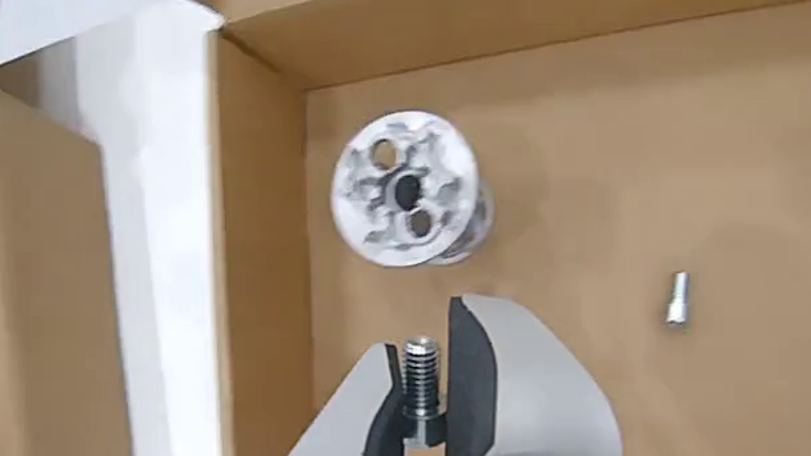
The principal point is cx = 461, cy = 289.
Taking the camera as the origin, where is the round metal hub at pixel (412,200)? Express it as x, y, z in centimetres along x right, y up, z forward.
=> (-1.7, 4.0, 24.3)
